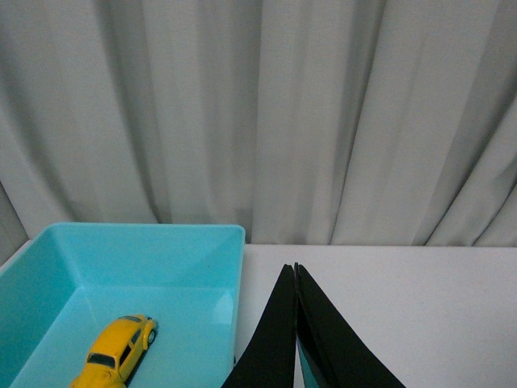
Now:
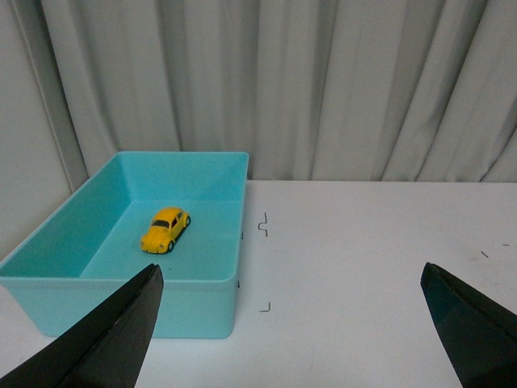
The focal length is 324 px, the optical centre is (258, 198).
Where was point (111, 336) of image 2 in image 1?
on the gripper
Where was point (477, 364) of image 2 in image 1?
on the gripper
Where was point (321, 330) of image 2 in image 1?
hidden
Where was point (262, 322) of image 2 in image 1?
hidden
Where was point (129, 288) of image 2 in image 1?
on the gripper
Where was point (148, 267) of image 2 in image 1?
on the gripper
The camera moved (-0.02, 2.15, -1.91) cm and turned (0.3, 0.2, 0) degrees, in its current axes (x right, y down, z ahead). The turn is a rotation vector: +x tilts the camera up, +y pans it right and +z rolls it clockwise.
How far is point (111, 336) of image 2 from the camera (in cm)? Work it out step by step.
In image 1: it moves with the camera, so can't triangulate
Depth ≈ 7.1 cm
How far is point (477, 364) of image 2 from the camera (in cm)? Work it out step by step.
In image 1: it moves with the camera, so can't triangulate
Depth ≈ 7.9 cm
